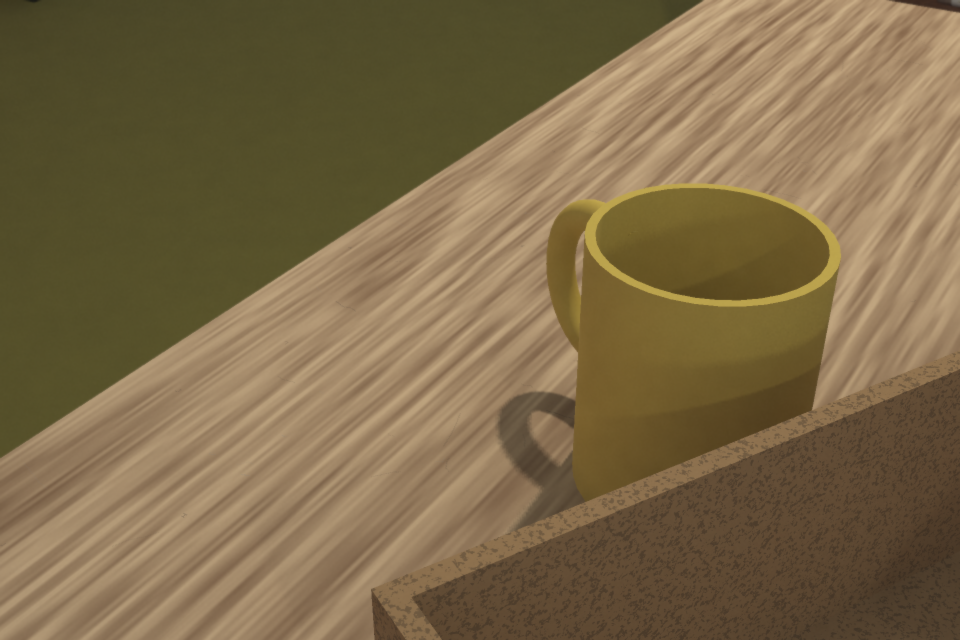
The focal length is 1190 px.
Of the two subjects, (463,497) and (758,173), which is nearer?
(463,497)

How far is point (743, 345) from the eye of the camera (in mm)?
310

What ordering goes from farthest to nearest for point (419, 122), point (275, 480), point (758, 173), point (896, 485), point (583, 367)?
point (419, 122) → point (758, 173) → point (275, 480) → point (583, 367) → point (896, 485)

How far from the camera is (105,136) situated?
215.4 centimetres

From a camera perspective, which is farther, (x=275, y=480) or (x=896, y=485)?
(x=275, y=480)

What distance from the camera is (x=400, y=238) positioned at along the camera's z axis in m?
0.506

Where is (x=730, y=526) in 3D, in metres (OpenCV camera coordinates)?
(0.058, 0.048, 0.276)

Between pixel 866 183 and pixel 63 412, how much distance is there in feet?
3.803

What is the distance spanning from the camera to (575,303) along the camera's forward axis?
0.401m

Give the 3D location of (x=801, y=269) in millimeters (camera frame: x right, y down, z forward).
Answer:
(95, -15, 350)

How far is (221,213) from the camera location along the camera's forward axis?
1904 mm

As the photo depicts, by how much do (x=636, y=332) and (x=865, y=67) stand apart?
423 mm

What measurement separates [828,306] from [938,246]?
20.4 cm

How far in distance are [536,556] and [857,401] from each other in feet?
0.302

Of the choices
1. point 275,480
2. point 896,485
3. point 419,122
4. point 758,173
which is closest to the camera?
point 896,485

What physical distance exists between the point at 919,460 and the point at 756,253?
0.086 metres

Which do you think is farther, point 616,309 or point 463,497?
point 463,497

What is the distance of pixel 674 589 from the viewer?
0.276m

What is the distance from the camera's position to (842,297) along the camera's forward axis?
466 millimetres

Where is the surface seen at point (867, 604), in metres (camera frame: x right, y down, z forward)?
(0.106, 0.078, 0.326)

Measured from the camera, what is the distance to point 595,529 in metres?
0.250

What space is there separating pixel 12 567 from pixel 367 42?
232.5 centimetres

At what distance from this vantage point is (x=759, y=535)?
28.4cm
